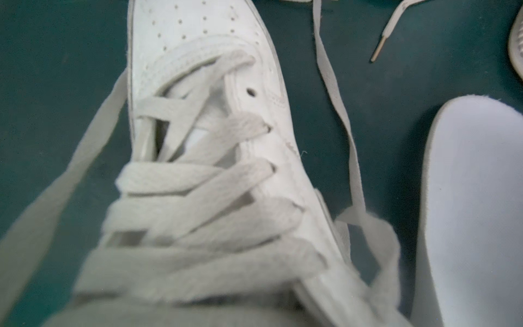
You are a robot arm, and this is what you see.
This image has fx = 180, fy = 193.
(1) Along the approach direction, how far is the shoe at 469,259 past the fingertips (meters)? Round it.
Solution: 0.02 m along the approach axis.
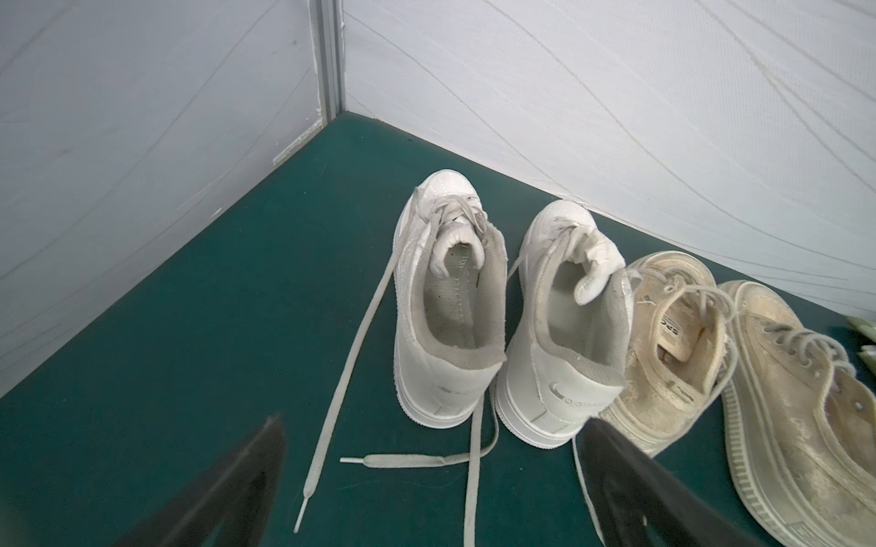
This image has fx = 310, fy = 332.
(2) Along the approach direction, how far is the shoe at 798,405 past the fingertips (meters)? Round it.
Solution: 0.11 m along the approach axis.
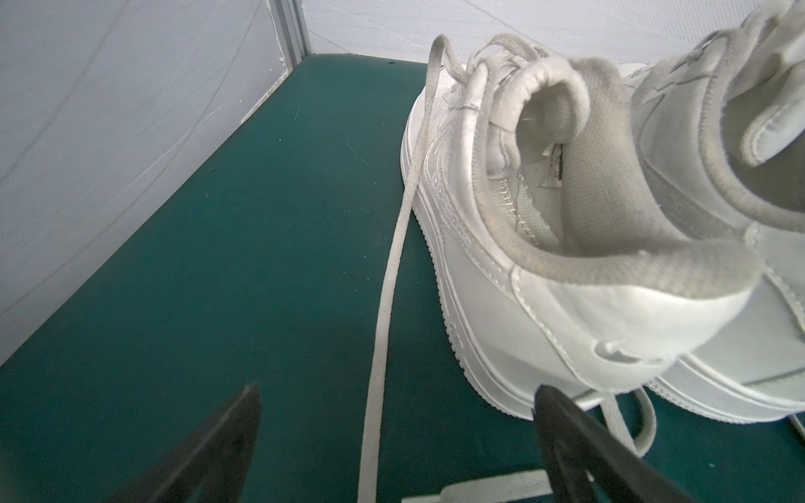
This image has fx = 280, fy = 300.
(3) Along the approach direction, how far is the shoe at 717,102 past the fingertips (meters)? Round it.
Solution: 0.07 m along the approach axis.
